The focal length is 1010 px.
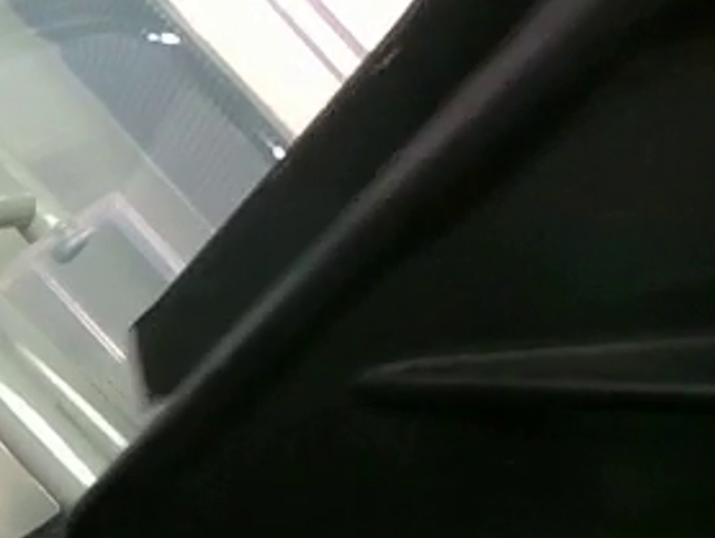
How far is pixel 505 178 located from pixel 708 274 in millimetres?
18

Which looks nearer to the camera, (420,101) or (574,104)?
(574,104)

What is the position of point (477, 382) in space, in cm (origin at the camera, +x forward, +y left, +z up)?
(8.2, -1.0, -0.9)

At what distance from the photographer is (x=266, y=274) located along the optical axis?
14.5cm

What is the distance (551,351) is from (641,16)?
0.085 feet

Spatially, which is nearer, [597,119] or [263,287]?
[597,119]

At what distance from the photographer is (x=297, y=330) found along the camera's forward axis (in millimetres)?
82

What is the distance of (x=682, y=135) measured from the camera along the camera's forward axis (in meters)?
0.08

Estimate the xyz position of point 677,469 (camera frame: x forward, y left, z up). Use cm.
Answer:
(8.7, -2.7, -1.7)

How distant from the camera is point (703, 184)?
0.262 feet

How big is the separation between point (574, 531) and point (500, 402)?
0.01m

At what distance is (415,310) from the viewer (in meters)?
0.08

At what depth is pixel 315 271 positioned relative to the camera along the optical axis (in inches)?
3.24

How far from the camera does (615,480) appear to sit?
0.284 ft

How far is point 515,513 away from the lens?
0.286ft

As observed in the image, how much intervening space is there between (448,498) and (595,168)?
0.03m

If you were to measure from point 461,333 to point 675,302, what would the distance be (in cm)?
1.7

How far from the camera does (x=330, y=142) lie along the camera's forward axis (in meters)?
0.14

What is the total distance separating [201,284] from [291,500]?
0.07 metres

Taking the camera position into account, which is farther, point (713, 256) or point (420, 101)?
point (420, 101)

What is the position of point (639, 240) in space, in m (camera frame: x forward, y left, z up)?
(0.081, -0.022, 0.002)
